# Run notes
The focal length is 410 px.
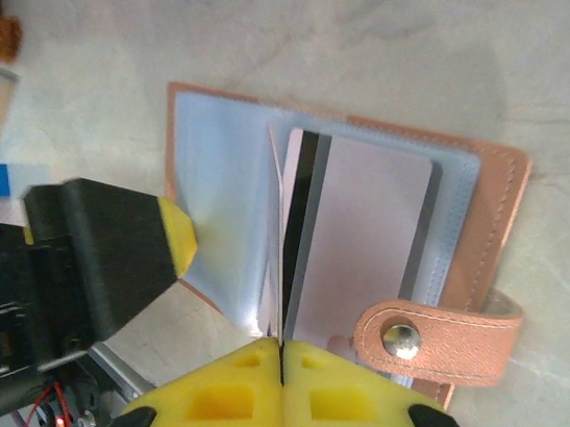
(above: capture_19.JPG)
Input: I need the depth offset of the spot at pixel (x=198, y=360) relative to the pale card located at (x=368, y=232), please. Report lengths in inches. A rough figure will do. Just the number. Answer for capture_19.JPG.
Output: 3
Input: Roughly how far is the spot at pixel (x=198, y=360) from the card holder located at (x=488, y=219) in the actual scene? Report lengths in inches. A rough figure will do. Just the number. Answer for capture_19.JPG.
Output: 7
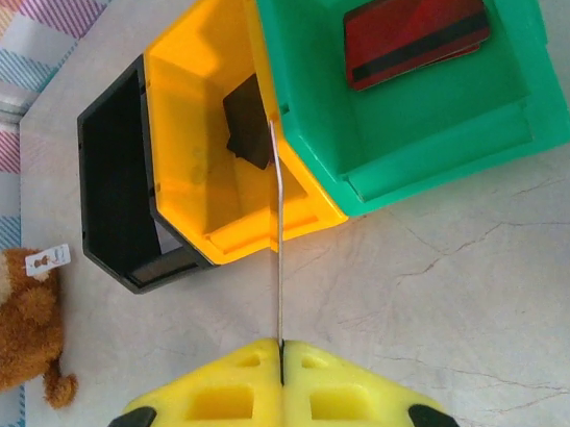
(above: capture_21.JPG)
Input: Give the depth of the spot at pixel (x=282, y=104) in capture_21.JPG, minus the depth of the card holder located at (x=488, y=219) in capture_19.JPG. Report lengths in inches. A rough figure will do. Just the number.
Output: 4
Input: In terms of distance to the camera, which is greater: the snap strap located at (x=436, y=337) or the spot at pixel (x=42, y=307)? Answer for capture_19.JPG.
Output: spot at pixel (x=42, y=307)
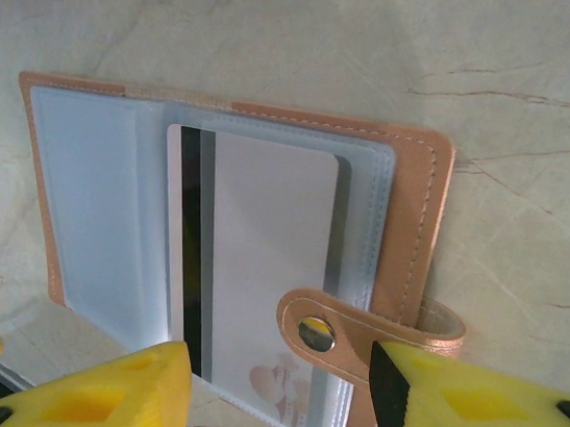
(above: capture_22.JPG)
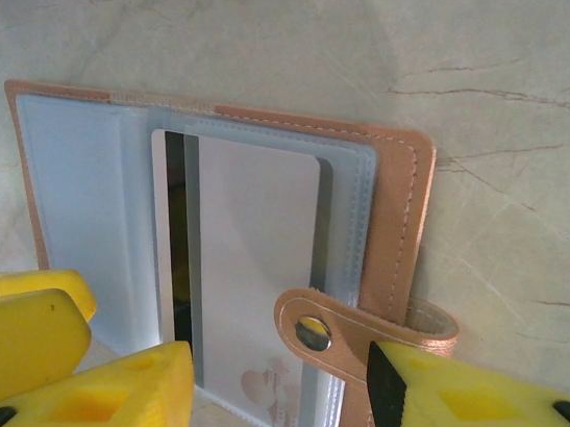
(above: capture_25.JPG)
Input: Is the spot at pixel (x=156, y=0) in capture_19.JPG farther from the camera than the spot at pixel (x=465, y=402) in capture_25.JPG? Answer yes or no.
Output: Yes
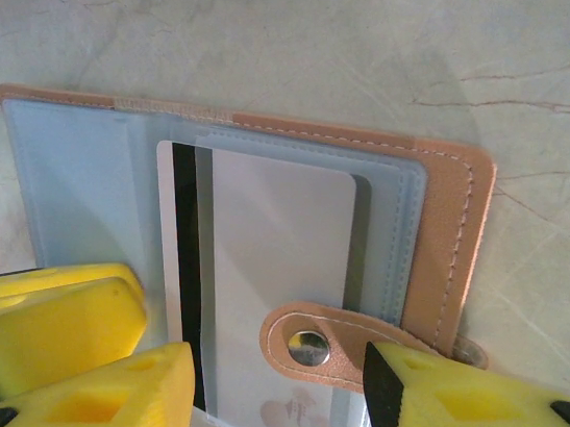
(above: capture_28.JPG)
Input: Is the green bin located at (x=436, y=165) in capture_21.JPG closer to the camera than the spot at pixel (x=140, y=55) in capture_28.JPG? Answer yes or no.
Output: No
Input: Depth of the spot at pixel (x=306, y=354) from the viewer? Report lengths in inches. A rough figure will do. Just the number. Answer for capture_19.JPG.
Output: 3
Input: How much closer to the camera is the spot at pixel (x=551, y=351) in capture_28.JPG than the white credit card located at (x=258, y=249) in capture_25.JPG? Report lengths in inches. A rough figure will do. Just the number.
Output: 1
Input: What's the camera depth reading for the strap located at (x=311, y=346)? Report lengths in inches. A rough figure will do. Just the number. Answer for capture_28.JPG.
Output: 4
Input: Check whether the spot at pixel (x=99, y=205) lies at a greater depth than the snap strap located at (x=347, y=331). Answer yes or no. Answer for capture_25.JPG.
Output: Yes
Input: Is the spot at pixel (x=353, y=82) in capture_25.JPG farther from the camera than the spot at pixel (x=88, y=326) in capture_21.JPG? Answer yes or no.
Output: No
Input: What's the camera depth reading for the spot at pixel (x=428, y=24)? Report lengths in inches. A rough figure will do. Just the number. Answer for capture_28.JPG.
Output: 3
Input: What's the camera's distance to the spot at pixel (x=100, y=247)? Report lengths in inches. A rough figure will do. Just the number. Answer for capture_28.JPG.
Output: 5
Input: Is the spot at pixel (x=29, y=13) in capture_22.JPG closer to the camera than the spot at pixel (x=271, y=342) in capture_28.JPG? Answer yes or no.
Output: No
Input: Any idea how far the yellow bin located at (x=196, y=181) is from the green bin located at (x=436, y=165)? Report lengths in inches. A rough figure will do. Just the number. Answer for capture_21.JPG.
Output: 7
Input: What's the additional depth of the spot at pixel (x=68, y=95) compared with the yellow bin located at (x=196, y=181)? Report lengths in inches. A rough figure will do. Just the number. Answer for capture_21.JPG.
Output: 12
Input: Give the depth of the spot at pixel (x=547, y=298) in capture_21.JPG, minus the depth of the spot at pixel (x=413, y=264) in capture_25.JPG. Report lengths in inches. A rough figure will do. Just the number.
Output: 4
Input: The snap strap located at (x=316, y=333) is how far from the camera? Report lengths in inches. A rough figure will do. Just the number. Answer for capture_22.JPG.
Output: 4
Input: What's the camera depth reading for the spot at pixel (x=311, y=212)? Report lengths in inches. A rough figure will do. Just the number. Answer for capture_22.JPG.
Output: 4
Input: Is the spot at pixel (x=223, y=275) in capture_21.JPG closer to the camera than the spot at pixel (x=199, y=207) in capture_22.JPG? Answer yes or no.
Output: No
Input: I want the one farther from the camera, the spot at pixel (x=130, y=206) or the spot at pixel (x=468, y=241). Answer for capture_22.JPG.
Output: spot at pixel (x=130, y=206)
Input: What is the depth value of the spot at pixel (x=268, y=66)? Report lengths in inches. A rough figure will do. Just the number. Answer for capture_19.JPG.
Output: 7
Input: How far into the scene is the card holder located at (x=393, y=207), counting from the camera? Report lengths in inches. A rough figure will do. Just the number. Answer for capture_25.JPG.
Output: 4
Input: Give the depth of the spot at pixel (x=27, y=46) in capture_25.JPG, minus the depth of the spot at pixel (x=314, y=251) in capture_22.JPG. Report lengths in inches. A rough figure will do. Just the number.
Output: 2
